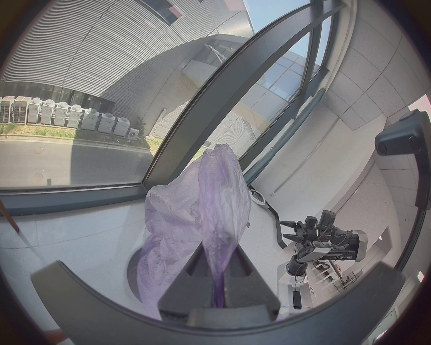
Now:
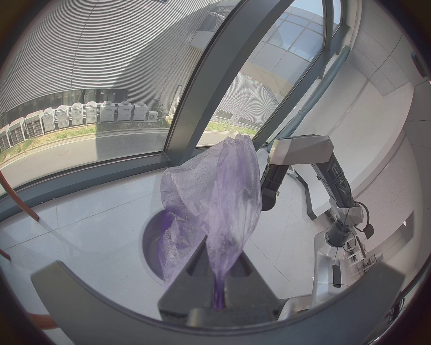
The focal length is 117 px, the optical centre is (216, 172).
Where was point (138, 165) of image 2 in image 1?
[116, 195]
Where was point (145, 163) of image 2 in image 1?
[123, 194]
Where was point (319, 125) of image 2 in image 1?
[289, 160]
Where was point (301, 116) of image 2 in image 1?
[273, 152]
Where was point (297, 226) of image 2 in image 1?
[267, 255]
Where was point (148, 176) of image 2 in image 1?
[124, 206]
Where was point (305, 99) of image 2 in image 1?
[277, 137]
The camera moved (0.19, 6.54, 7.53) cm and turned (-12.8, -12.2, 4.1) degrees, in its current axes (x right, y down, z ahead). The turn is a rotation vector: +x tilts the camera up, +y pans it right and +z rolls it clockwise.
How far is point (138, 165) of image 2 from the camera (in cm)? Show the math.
In image 1: (116, 195)
Lens distortion: too large to triangulate
Estimated depth ≈ 53.3 cm
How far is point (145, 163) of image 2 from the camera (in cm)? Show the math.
In image 1: (123, 194)
Lens distortion: too large to triangulate
Estimated depth ≈ 56.2 cm
